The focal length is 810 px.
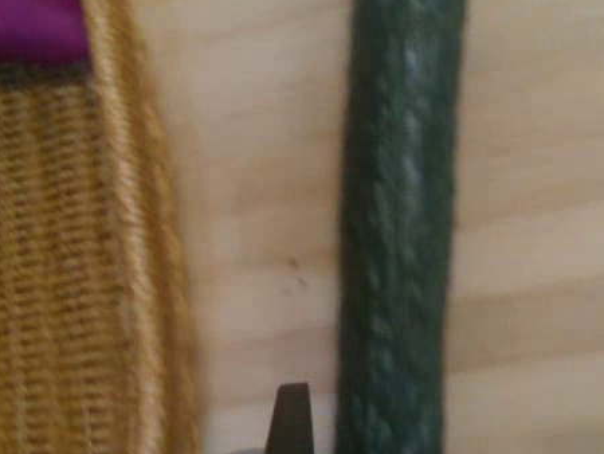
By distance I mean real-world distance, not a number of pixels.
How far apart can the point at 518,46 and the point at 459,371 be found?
118mm

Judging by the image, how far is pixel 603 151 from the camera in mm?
274

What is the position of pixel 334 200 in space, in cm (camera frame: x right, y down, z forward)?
(1.2, -1.0, 29.9)

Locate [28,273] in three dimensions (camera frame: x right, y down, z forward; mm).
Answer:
(-108, 19, 330)

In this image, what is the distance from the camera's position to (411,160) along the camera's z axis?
25.8 centimetres

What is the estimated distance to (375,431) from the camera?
0.244 m

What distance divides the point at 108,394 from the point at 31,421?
0.033 metres

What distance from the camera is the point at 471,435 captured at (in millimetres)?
265

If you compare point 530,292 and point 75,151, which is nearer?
point 530,292

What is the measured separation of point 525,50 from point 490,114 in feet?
0.086

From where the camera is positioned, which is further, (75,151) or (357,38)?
(75,151)

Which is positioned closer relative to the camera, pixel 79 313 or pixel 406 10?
pixel 406 10

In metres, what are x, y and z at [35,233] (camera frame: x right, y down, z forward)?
(-0.107, 0.003, 0.334)

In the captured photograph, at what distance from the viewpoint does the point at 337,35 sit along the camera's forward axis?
0.316 metres

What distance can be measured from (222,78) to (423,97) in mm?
97

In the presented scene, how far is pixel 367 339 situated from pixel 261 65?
0.126m

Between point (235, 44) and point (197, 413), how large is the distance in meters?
0.144

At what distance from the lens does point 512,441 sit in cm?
26.1

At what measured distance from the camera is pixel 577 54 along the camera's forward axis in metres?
0.284

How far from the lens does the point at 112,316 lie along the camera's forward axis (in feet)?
1.032

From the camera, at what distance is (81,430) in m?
0.308
